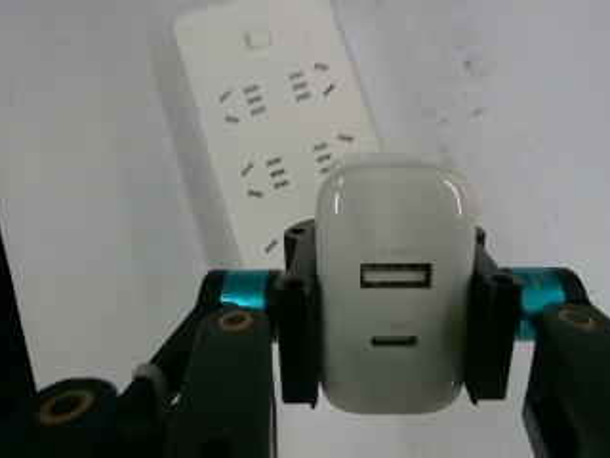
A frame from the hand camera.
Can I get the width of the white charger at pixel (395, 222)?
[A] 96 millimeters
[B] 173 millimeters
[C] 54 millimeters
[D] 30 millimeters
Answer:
[D]
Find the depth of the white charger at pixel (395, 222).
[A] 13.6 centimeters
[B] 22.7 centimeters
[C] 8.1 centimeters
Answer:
[C]
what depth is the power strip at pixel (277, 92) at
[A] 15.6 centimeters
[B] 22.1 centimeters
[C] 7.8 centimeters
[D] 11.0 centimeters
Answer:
[B]
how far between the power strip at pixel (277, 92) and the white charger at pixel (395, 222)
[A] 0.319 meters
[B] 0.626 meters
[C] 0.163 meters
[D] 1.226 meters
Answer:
[C]
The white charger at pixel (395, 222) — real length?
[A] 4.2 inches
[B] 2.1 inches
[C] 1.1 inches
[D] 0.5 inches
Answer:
[B]
